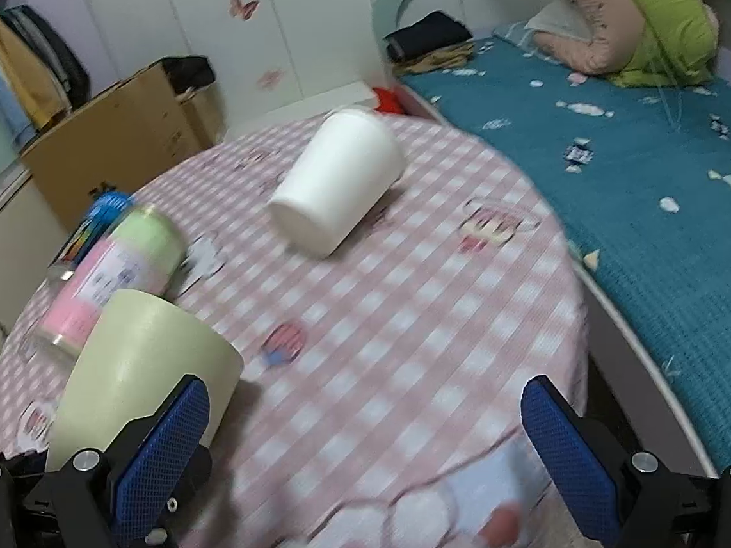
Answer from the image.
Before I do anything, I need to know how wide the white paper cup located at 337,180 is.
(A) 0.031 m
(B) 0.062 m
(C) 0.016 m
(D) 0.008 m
(B)
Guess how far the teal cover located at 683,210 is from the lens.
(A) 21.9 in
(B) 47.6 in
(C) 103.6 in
(A)
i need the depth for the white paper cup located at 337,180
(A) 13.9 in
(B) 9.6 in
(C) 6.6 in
(B)
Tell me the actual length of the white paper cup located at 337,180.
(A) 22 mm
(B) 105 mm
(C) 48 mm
(B)
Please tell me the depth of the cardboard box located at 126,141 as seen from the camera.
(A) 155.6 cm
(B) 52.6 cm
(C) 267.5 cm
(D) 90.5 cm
(D)
